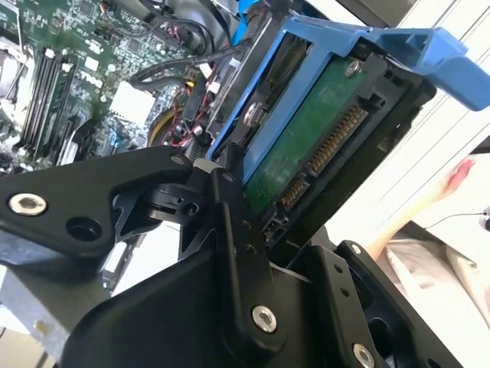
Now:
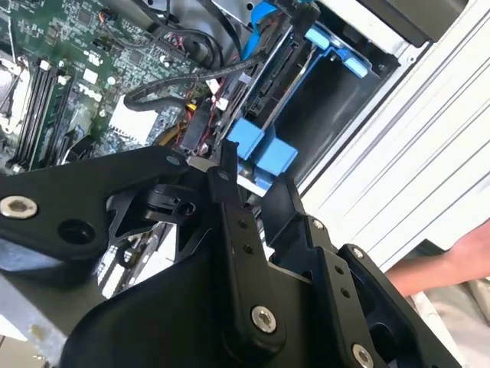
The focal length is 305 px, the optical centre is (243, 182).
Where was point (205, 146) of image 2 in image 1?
[199, 128]
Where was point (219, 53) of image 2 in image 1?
[211, 41]
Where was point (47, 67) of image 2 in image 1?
[52, 55]
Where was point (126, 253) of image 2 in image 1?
hidden
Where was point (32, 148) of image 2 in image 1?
[37, 132]
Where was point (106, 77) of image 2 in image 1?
[107, 64]
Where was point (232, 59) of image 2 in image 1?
[222, 46]
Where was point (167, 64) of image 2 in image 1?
[163, 52]
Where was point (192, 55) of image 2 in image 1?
[186, 43]
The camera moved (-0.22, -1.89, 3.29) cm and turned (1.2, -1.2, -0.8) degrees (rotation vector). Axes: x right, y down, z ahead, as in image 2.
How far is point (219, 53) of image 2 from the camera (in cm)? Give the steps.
In image 1: (211, 41)
Lens distortion: small
Corrected for the turn = (211, 41) rotated by (-1.2, 1.2, 0.8) degrees = (220, 49)
Parallax in y = 49 - 53 = -4 px, too small to triangulate
Depth by eye ≈ 32.6 cm
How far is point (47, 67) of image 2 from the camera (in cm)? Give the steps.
In image 1: (52, 55)
Lens distortion: small
Corrected for the turn = (52, 55) rotated by (-1.2, 1.2, 0.8) degrees = (64, 61)
Parallax in x = 64 - 47 = 17 px
Pixels from centre = 64 - 243 = -179 px
Depth = (focal length * move right - pixels from centre * move ahead) / parallax = (305 * (-0.22) - (-179) * 3.29) / 17 = (-67.1 - (-588.91)) / 17 = 521.81 / 17 = 30.7 cm
